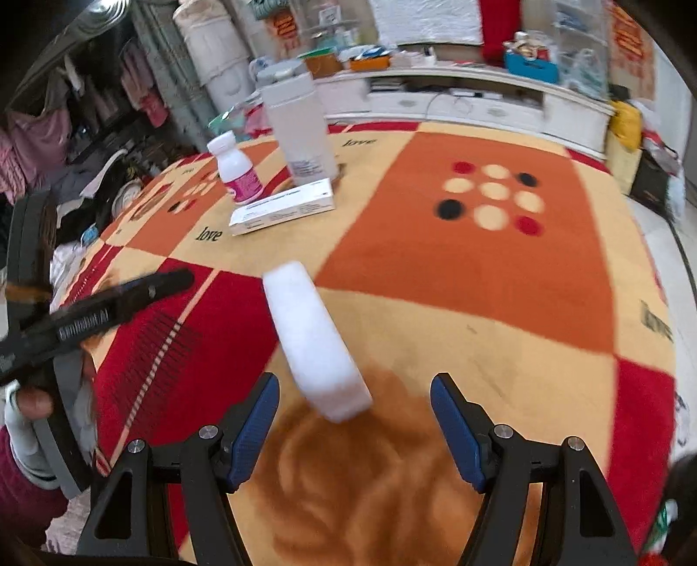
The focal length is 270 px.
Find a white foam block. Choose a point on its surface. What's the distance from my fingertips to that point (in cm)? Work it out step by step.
Where the fingertips would meet: pixel (353, 383), depth: about 12.9 cm
White foam block: pixel (325, 372), depth: about 11.9 cm
Forward = object depth - fingertip depth = 11.9 - 12.9 = -1.0 cm
Right of the fingertips: about -1.2 cm
Down from the fingertips: about -0.8 cm
Total distance = sqrt(forward^2 + right^2 + down^2) = sqrt((-1.0)^2 + (-1.2)^2 + (-0.8)^2) = 1.8 cm
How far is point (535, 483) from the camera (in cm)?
10.4
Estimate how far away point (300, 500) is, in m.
0.133
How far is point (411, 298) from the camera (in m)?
0.193
